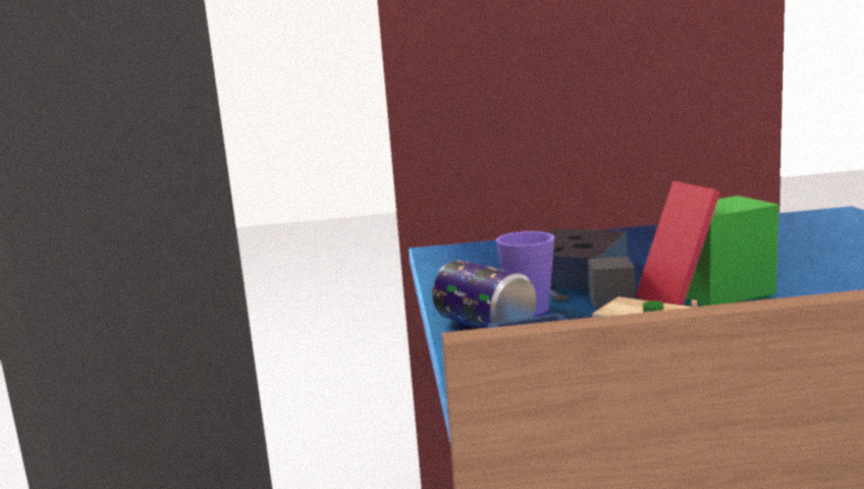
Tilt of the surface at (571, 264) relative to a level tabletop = 90 degrees
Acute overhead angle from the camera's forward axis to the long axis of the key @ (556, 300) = 17 degrees
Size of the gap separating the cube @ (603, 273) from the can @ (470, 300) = 95 millimeters
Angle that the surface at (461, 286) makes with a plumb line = 34 degrees
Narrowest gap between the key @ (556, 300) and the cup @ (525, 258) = 16 millimeters
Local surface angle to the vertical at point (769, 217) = 0 degrees
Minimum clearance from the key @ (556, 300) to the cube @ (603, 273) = 28 millimeters
